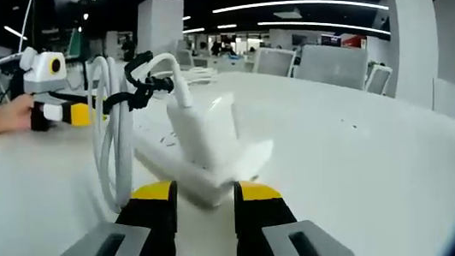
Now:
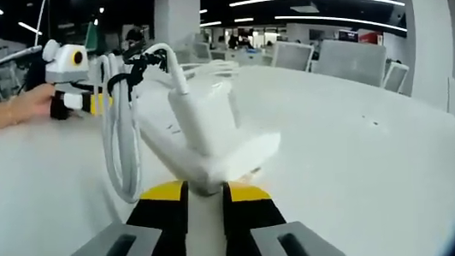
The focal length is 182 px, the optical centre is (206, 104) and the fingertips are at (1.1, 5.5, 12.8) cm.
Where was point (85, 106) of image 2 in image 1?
[66, 117]
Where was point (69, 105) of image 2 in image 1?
[49, 117]
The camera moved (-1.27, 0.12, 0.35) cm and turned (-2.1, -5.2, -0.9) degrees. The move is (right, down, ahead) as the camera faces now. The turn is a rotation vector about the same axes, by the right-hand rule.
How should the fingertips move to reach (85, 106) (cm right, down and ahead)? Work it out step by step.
In image 1: (66, 117)
Lens distortion: too large to triangulate
Depth by eye ≈ 21.1 cm
Right of the camera ≈ -16.7 cm
Down from the camera ≈ 0.2 cm
Offset = (right, down, depth) − fingertips = (-16.7, 0.2, 21.1) − (1.1, 5.5, 12.8) = (-17.8, -5.3, 8.3) cm
If I closed now, would that point be between the fingertips? no
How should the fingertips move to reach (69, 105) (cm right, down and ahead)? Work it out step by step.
In image 1: (49, 117)
Lens distortion: too large to triangulate
Depth by eye ≈ 20.4 cm
Right of the camera ≈ -19.4 cm
Down from the camera ≈ 0.1 cm
Offset = (right, down, depth) − fingertips = (-19.4, 0.1, 20.4) − (1.1, 5.5, 12.8) = (-20.5, -5.4, 7.6) cm
If I closed now, would that point be between the fingertips? no
